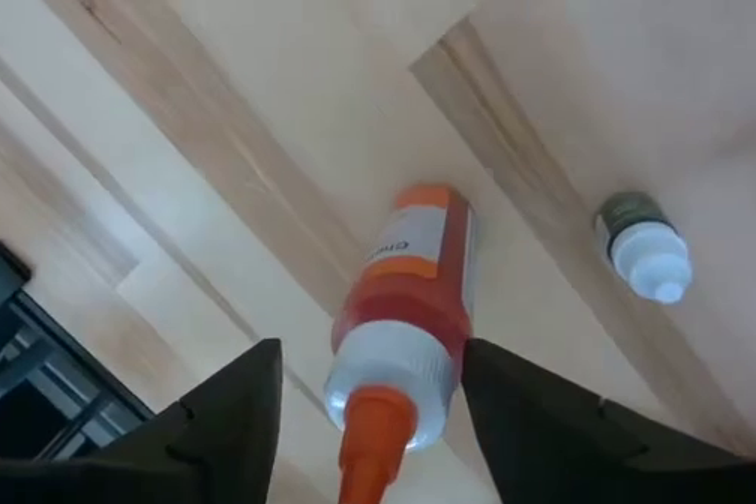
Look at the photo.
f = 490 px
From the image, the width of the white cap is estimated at 23 mm.
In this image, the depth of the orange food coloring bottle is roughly 99 mm.
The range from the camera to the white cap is 133 mm.
